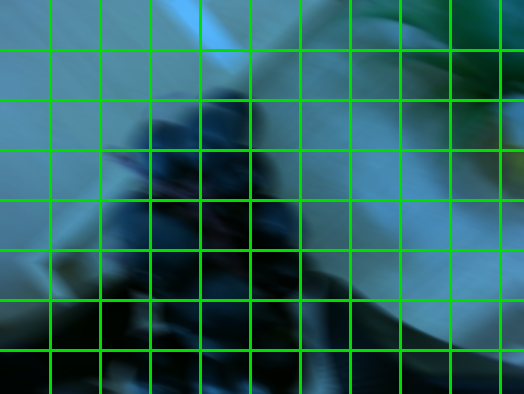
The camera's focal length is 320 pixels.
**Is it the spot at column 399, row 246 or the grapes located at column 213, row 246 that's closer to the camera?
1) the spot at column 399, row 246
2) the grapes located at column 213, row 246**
2) the grapes located at column 213, row 246

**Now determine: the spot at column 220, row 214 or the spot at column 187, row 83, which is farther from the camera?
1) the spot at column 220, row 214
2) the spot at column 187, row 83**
2) the spot at column 187, row 83

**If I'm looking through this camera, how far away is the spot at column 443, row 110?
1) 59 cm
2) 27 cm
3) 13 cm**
3) 13 cm

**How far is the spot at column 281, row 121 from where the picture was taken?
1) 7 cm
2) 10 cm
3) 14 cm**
3) 14 cm

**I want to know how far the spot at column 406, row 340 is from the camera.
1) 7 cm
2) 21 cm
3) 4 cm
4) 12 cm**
1) 7 cm

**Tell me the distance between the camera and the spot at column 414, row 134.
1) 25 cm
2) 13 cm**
2) 13 cm

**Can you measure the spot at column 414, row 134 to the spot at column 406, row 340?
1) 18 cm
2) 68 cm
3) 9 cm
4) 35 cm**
3) 9 cm

